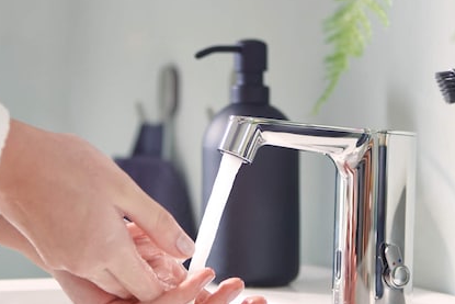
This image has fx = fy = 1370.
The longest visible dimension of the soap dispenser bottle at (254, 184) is 0.19 meters.
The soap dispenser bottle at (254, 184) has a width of 0.07 meters.
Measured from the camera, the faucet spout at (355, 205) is 0.92 meters away.
